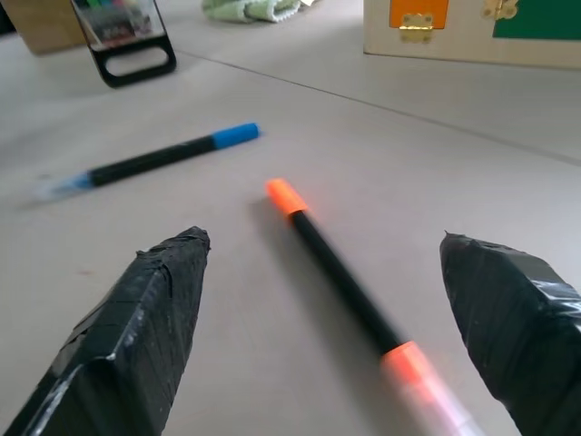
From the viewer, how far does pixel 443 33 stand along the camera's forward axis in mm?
313

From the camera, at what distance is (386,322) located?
0.422 ft

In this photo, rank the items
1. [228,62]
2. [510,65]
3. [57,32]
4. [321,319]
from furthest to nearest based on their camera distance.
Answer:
1. [57,32]
2. [228,62]
3. [510,65]
4. [321,319]

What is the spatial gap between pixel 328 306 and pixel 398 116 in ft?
0.544

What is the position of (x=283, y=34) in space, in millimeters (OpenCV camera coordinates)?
(-3, -228, 444)

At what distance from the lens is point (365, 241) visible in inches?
6.74

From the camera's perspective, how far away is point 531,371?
0.063m

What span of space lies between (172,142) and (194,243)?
0.192 metres

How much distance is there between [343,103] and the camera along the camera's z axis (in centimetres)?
28.3

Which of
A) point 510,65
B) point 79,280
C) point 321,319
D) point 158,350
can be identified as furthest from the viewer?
point 510,65

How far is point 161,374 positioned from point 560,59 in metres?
0.354

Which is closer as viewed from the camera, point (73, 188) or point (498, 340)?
point (498, 340)

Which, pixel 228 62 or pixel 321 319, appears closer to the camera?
pixel 321 319

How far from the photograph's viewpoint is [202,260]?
0.329 ft

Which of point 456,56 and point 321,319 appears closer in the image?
point 321,319

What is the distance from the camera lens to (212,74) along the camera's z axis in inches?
14.38

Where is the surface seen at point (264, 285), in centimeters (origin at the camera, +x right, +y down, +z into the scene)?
(-1.0, 3.0, 16.0)

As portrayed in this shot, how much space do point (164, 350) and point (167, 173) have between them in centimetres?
18.4

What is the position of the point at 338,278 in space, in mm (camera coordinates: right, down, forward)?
(21, 25, 148)

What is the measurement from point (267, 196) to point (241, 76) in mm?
195

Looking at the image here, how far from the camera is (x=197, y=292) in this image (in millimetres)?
93

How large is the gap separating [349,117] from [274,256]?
14.0 cm

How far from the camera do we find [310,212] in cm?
19.2
